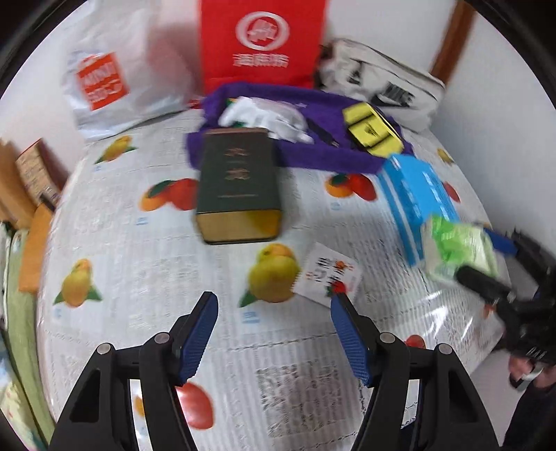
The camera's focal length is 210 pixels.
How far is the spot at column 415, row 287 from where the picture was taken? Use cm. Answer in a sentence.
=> The spot at column 415, row 287 sits 22.0 cm from the camera.
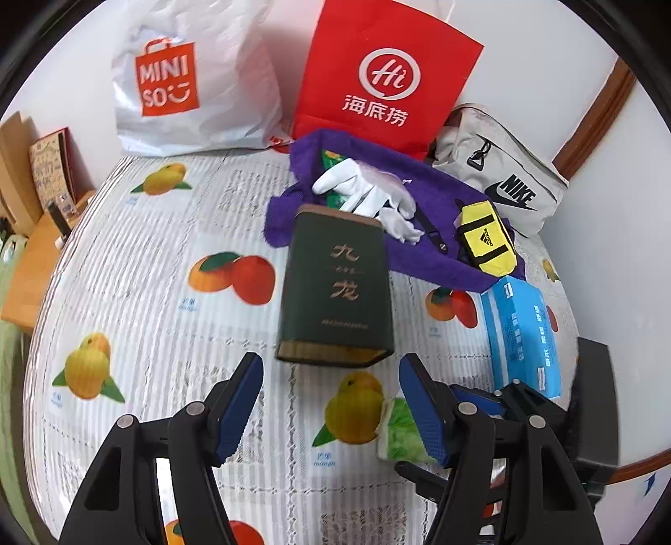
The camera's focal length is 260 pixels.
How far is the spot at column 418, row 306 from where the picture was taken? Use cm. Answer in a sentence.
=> The spot at column 418, row 306 sits 26.7 cm from the camera.
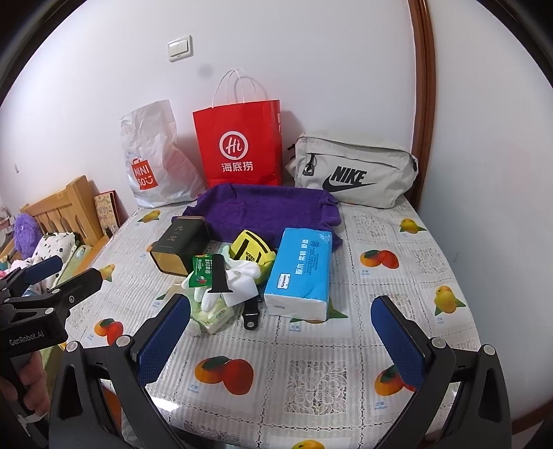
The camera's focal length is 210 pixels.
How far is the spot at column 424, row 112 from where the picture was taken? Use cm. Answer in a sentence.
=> The spot at column 424, row 112 sits 50.1 cm from the camera.
